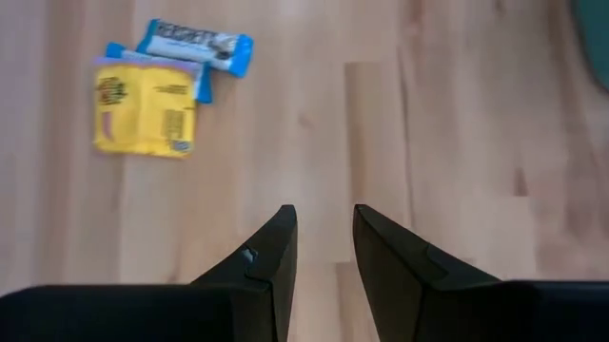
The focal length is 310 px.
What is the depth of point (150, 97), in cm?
23.8
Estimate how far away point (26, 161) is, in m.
0.250
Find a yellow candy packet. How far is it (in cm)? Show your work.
Location: (145, 89)
Edge pixels: (96, 105), (194, 110)
Apparent span = sqrt((194 - 96)^2 + (110 - 105)^2) = 98 px
True span: about 7.7 cm
Distance = focal length * true span / apparent span = 310 * 7.7 / 98 = 24.4 cm
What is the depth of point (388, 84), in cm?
24.5
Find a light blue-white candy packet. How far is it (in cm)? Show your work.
Location: (172, 41)
Edge pixels: (146, 32), (251, 58)
Apparent span = sqrt((251 - 146)^2 + (58 - 32)^2) = 108 px
True span: about 8.8 cm
Distance = focal length * true span / apparent span = 310 * 8.8 / 108 = 25.3 cm
